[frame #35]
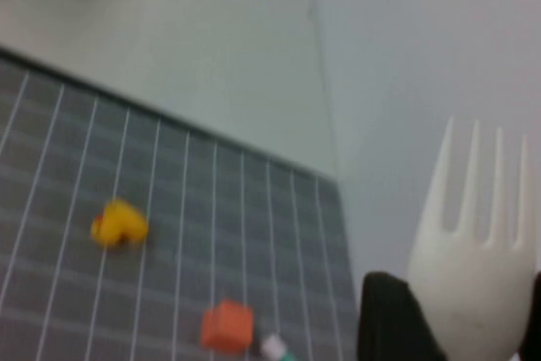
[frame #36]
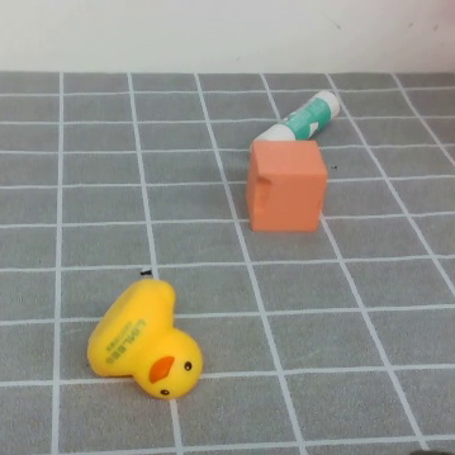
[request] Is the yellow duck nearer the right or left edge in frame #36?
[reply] Left.
